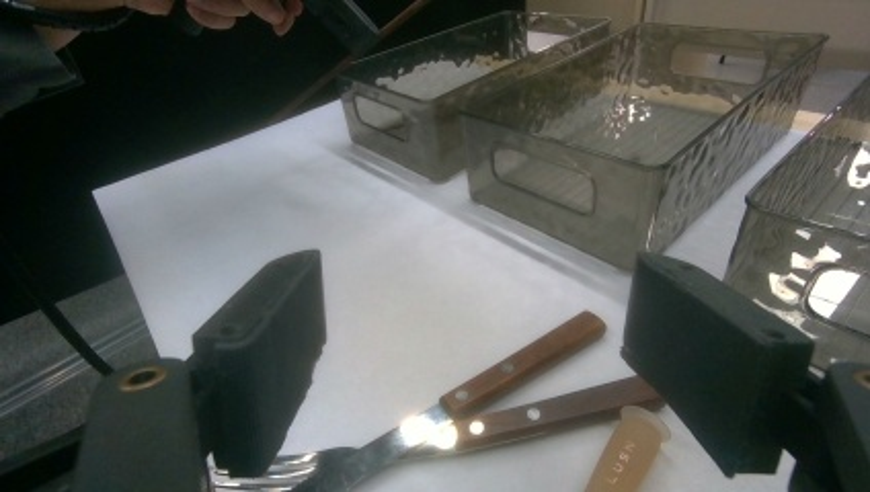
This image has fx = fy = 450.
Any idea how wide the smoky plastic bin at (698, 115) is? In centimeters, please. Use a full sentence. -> To fit around the smoky plastic bin at (698, 115), the fingers should spread 27cm.
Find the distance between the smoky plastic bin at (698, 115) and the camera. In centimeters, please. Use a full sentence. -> From the viewpoint of this photo, the smoky plastic bin at (698, 115) is 43cm away.
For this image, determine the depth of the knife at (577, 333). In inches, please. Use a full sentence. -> The distance from the camera to the knife at (577, 333) is 9in.
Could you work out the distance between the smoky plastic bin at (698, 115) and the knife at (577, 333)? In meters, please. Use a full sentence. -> Measured in 3D, the distance from the smoky plastic bin at (698, 115) to the knife at (577, 333) is 0.31m.
